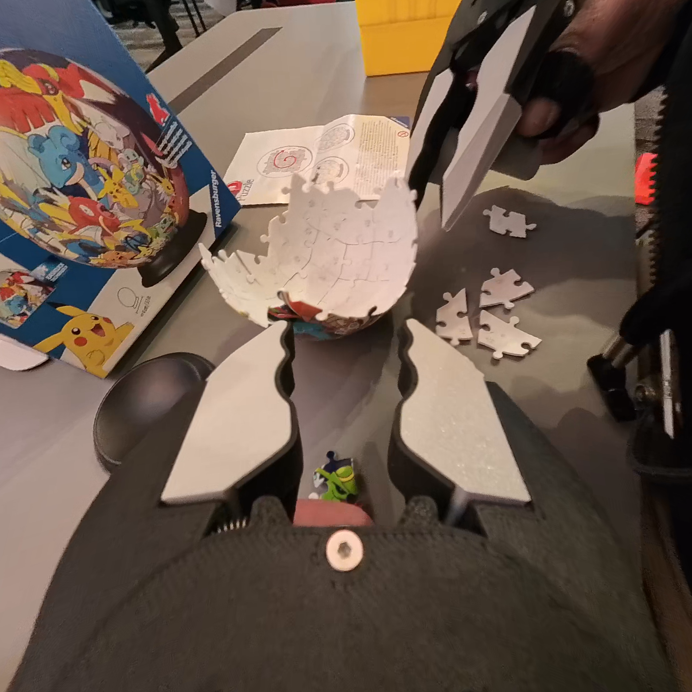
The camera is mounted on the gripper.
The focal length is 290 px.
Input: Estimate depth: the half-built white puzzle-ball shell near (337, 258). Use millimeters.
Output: 208 millimeters
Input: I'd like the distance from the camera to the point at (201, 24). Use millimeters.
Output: 2839 millimeters
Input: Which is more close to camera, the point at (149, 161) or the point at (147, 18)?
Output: The point at (149, 161)
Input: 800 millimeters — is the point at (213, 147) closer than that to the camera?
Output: Yes
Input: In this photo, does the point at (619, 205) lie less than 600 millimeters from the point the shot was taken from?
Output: Yes
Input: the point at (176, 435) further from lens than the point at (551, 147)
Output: No
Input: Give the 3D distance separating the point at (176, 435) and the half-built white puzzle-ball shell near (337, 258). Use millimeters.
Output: 163 millimeters
